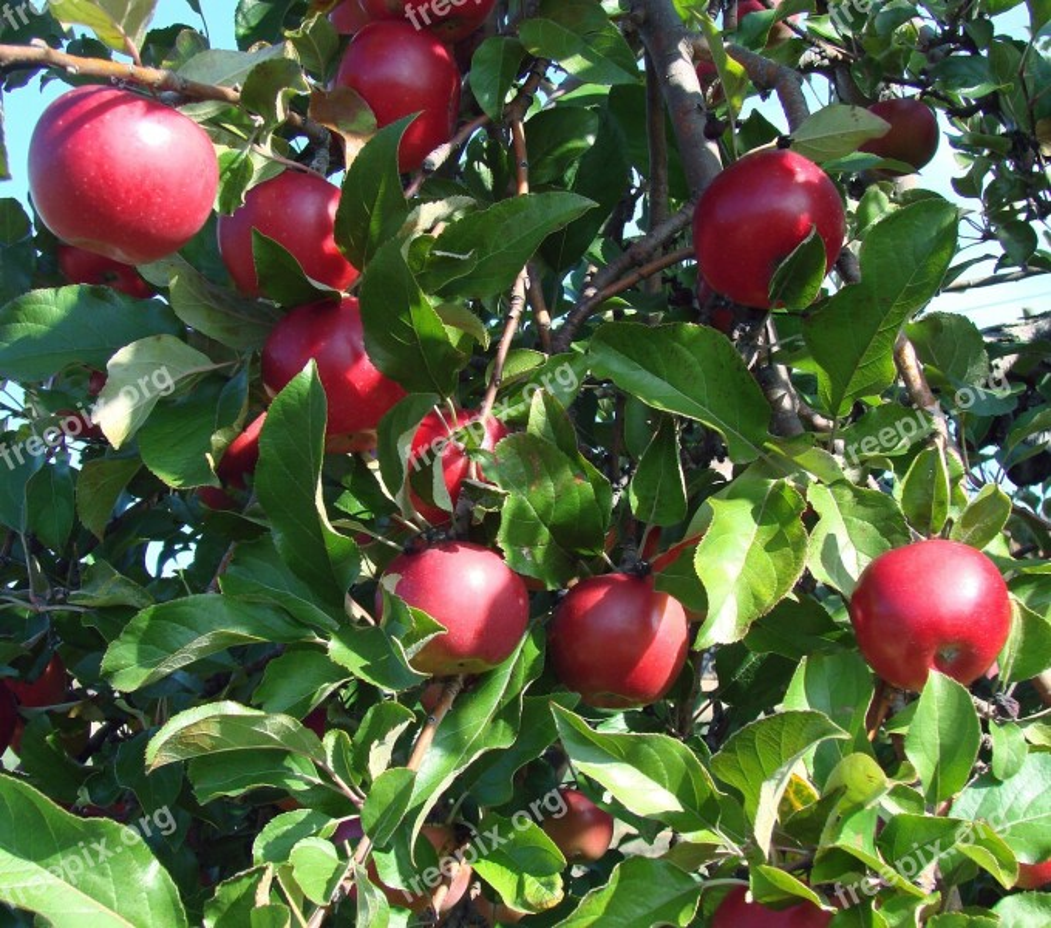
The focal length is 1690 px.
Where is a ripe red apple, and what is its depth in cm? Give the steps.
Location: (121, 174)
Edges: (33, 133), (207, 214)
Apparent span = √((207 − 33)² + (214 − 133)²) = 192 px
True span ≈ 7.8 cm
Distance from the camera = focal length × true span / apparent span = 1690 × 7.8 / 192 = 68.7 cm
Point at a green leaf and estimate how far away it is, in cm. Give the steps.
Location: (302, 491)
Edges: (289, 382), (326, 602)
Apparent span = √((326 − 289)² + (602 − 382)²) = 223 px
True span ≈ 9.0 cm
Distance from the camera = focal length × true span / apparent span = 1690 × 9.0 / 223 = 68.2 cm
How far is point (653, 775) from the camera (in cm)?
64.5
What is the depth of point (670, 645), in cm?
73.7
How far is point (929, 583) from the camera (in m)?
0.681
